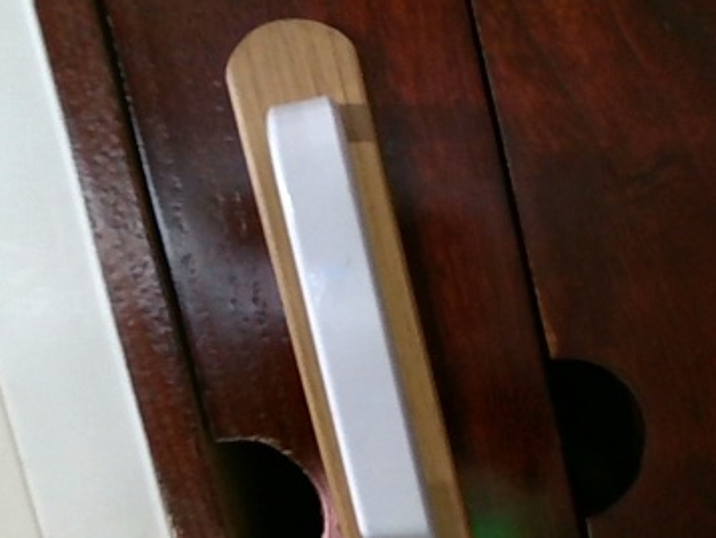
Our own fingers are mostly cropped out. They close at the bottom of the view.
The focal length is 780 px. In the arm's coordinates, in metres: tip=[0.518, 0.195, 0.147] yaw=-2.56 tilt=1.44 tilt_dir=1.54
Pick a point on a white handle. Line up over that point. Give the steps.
White handle: at (378, 450)
Where the gripper would land: (403, 529)
Gap right in the picture ≈ -0.013 m
Gap up in the picture ≈ 0.017 m
Picture right, in the arm's axes = (cos(yaw), sin(yaw)) = (cos(-2.56), sin(-2.56)) = (-0.836, -0.549)
Picture up, in the arm's axes = (-sin(yaw), cos(yaw)) = (0.549, -0.836)
Move = gap right × picture right + gap up × picture up = -0.013 × (-0.836, -0.549) + 0.017 × (0.549, -0.836) = (0.020, -0.007) m
Target = tip + move = (0.518, 0.195) + (0.020, -0.007) = (0.538, 0.188) m
Length of the move = √(0.020² + (-0.007)²) = 0.021 m
Lined up to begin with (within 0.02 m)? 0.021 ≥ 0.02, so no
